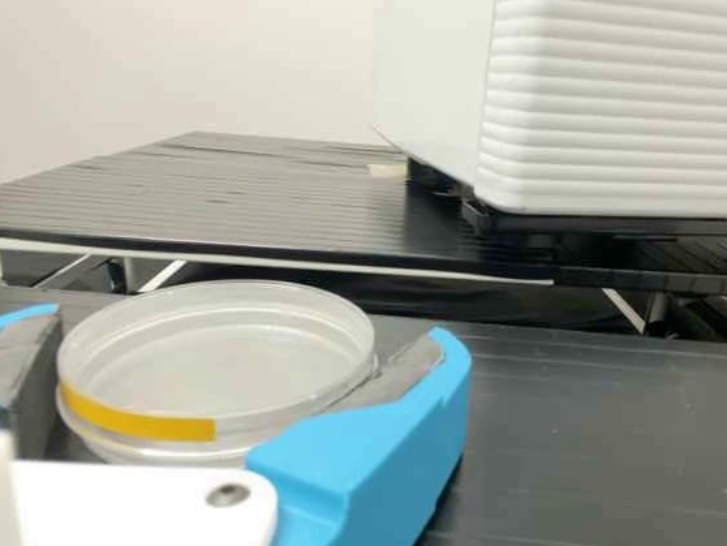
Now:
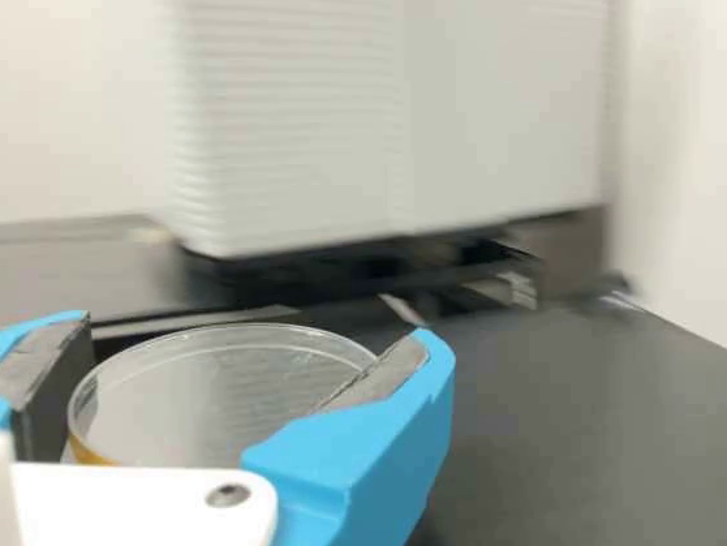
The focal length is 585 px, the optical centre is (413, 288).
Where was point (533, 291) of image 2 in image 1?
out of view
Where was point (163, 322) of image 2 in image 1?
[415, 270]
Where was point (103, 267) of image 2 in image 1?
[344, 196]
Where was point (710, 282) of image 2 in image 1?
out of view
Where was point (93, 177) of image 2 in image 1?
[325, 103]
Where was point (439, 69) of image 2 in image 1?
out of view
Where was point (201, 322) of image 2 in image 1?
[456, 278]
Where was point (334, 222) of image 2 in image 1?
[652, 189]
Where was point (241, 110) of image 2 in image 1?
[586, 29]
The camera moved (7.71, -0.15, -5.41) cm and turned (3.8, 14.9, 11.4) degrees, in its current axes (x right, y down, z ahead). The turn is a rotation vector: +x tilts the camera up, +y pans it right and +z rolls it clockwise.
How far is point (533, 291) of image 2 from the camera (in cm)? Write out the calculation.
Match in image 1: out of view, so can't triangulate
Depth by eye ≈ 46.1 cm
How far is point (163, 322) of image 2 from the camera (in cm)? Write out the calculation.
Match in image 1: (415, 270)
Lens distortion: small
Without the rotation = (415, 270) rotated by (-3.8, -14.9, -11.4) degrees = (261, 324)
Disparity in x = 261 - 163 = 98 px
Pixels from centre = 261 - 413 = -152 px
Depth = (focal length × move right - pixels from centre × move ahead) / disparity = (585 × 7.71 - (-152) × (-5.41)) / 98 = (4510.35 - 822.32) / 98 = 3688.03 / 98 = 37.6 cm
